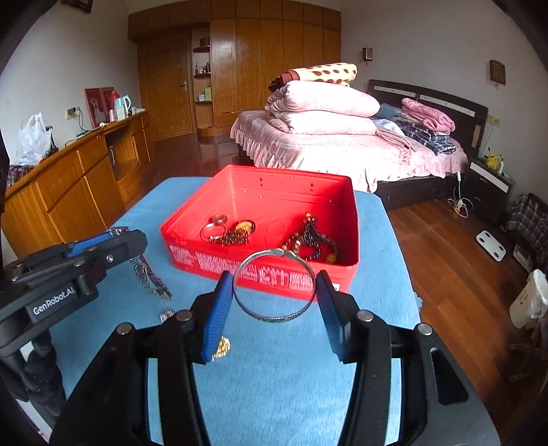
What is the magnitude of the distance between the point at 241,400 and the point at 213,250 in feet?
0.535

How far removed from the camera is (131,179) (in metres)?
1.328

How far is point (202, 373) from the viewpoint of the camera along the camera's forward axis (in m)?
0.164

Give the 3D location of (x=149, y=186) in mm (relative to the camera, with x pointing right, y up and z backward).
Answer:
(-1214, 367, -1749)

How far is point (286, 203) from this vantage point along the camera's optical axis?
0.411m

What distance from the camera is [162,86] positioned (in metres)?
2.695

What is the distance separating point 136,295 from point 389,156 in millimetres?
1288

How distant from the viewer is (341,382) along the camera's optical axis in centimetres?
15.5

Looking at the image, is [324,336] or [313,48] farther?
[313,48]

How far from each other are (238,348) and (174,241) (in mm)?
148

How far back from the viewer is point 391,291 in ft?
0.788

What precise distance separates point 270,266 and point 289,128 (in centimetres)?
105.1

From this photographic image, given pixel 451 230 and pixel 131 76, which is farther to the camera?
pixel 131 76

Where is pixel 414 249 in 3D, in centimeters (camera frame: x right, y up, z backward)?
(79.6, -13.9, -100.4)

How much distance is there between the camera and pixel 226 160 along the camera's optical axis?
7.170 feet

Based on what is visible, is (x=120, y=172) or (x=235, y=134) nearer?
(x=120, y=172)

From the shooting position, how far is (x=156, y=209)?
0.408 metres

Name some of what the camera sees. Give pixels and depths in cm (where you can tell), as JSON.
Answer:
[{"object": "open red tin", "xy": [353, 220]}, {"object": "ring", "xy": [214, 232]}, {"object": "silver bangle", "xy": [274, 285]}, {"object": "blue tabletop", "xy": [274, 377], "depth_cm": 16.4}]
